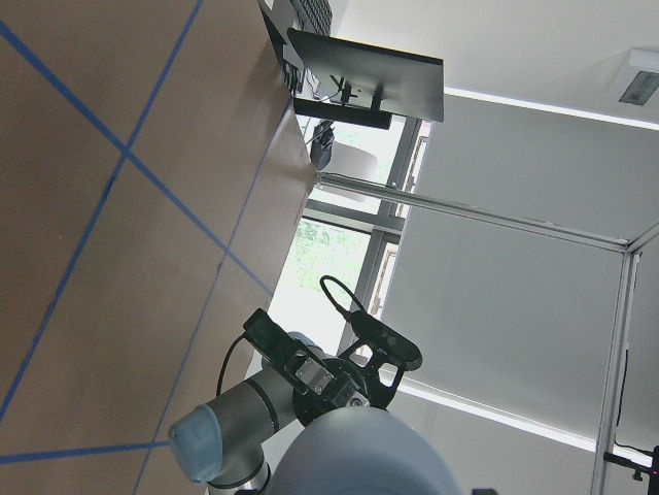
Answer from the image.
| the spot at 222,328 or the spot at 550,25 in front | The spot at 222,328. |
| estimated 3D distance, the spot at 139,423 to the spot at 45,289 | 0.385m. |
| est. distance the spot at 610,162 to the spot at 222,328 | 2.380m. |
| depth at the spot at 610,162 | 2.567m. |
| distance camera to the spot at 194,277 | 0.907m. |
| depth to the spot at 249,273 | 1.169m. |
| more remote of the spot at 139,423 and the spot at 45,289 | The spot at 139,423. |
